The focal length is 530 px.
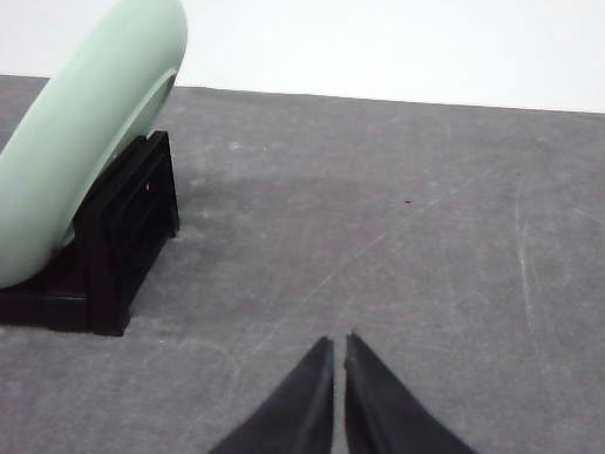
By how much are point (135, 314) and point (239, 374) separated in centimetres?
8.4

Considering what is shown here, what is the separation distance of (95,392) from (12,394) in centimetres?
4.0

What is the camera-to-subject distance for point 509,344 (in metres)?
0.311

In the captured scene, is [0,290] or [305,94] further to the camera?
[305,94]

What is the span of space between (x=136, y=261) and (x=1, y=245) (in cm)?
10.4

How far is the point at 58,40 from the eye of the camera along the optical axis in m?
0.723

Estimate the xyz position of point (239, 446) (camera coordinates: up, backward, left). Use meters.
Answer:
(-0.032, -0.078, 0.009)

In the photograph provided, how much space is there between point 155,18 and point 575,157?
47.5cm

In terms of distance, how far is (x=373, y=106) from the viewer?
0.698 metres

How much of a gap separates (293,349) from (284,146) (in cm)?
30.7

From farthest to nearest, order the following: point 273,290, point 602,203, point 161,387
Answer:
point 602,203
point 273,290
point 161,387

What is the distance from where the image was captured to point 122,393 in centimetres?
28.0

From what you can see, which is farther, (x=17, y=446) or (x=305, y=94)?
(x=305, y=94)

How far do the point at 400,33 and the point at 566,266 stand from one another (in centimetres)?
40.9

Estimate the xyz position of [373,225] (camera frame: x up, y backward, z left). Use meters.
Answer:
(0.001, -0.431, -0.058)

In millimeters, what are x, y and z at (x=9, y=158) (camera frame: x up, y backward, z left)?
(28, -226, 119)

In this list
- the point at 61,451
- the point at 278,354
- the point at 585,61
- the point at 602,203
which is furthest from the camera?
the point at 585,61

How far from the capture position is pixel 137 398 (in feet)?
0.907

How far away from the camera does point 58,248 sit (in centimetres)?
28.7

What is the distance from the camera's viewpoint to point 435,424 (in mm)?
83

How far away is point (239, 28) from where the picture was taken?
0.692m

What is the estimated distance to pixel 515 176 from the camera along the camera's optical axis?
1.695 ft

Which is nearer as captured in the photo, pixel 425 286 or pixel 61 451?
pixel 61 451
